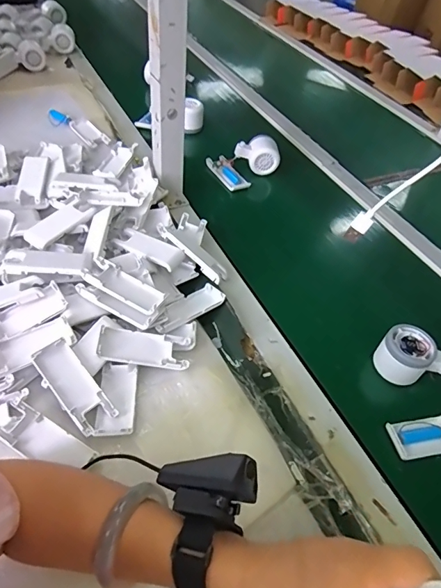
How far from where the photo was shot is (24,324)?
47.9 centimetres

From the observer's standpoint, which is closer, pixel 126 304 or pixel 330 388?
pixel 126 304

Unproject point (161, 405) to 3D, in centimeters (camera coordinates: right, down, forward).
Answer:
(-6.4, 12.0, 44.7)

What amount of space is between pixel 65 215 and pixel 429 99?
3.134 feet

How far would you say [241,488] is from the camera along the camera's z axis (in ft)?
0.92

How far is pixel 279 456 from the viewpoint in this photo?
425mm

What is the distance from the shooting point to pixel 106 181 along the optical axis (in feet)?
2.15

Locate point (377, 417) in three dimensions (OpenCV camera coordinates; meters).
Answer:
(0.197, 0.155, 0.519)

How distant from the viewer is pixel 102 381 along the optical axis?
1.488ft

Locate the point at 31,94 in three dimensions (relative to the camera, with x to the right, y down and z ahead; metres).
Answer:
(-0.398, -0.421, 0.872)

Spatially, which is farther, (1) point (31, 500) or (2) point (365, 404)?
(2) point (365, 404)

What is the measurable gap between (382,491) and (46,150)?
711 mm

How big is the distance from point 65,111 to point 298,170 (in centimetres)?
48.6

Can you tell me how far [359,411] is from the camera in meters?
0.53

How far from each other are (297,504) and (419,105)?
1039 mm

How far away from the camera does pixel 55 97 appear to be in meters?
0.86

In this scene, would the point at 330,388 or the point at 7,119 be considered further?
the point at 7,119

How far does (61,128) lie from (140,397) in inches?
24.70

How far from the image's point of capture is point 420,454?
450mm

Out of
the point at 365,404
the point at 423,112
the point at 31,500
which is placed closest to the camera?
the point at 31,500

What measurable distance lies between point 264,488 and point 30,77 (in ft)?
3.49

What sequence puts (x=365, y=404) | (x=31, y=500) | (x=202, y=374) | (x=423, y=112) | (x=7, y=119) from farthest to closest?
(x=423, y=112)
(x=7, y=119)
(x=365, y=404)
(x=202, y=374)
(x=31, y=500)

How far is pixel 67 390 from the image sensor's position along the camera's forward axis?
431 mm
